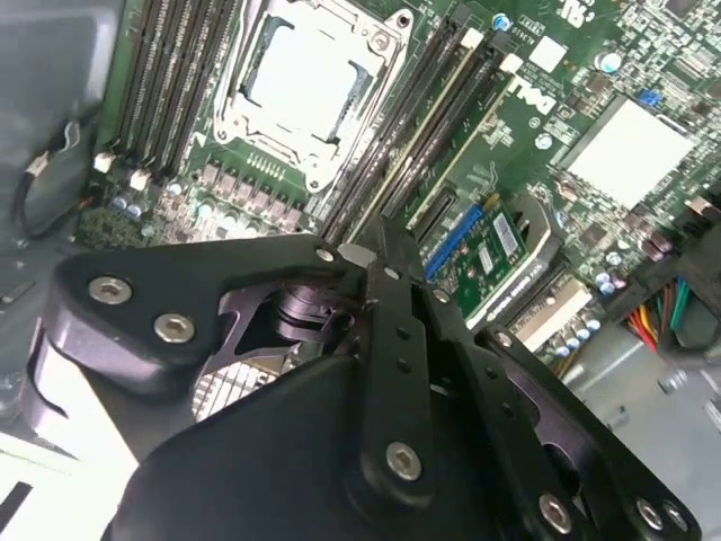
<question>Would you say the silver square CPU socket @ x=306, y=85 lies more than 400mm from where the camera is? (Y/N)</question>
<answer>N</answer>
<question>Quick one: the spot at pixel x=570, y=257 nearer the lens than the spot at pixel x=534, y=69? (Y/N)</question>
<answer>N</answer>
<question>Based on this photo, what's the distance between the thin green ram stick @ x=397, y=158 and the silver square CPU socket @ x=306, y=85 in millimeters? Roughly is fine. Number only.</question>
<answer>60</answer>
